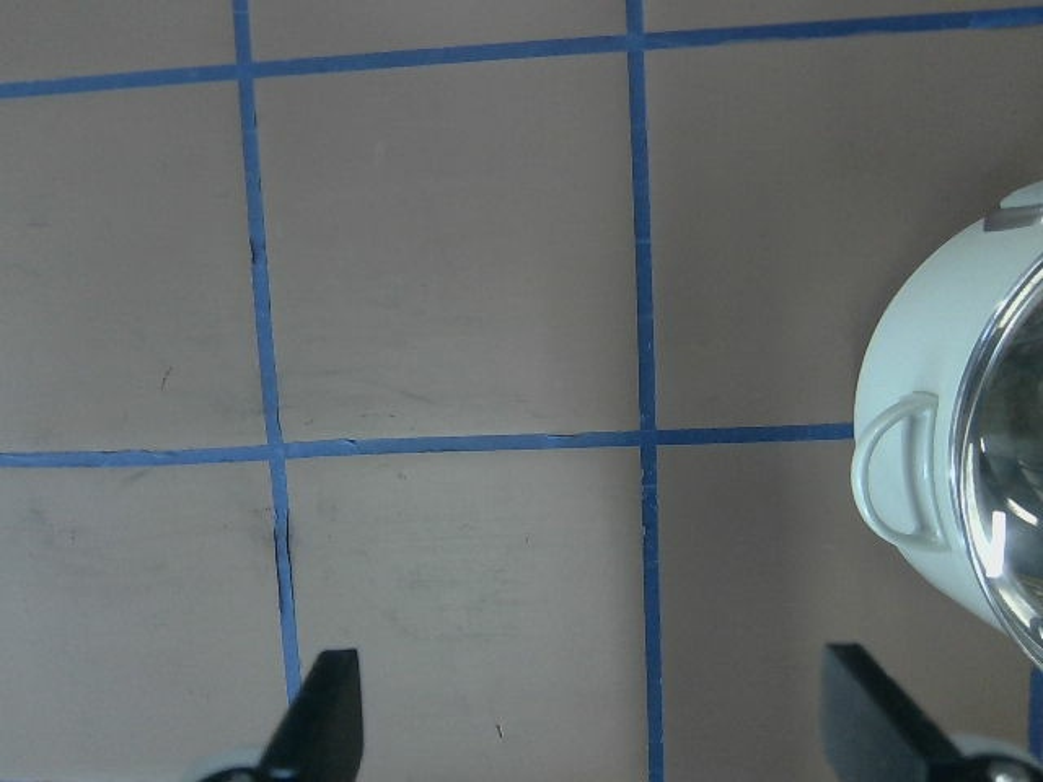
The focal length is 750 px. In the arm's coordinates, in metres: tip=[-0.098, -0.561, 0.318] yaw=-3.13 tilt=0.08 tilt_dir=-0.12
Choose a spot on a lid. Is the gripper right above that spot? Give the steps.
Lid: at (1012, 382)
Where the gripper would land: (586, 437)
Error right in the image ≈ 0.232 m
Error up in the image ≈ 0.037 m
Image right, in the arm's axes = (cos(yaw), sin(yaw)) = (cos(-3.13), sin(-3.13)) = (-1.000, -0.012)
Image up, in the arm's axes = (-sin(yaw), cos(yaw)) = (0.012, -1.000)
Move = error right * image right + error up * image up = 0.232 * (-1.000, -0.012) + 0.037 * (0.012, -1.000) = (-0.232, -0.040) m
Target = tip + move = (-0.098, -0.561) + (-0.232, -0.040) = (-0.330, -0.601) m
Length of the move = sqrt((-0.232)^2 + (-0.040)^2) = 0.235 m
Lined up (within 0.02 m)? 0.235 >= 0.02, so no
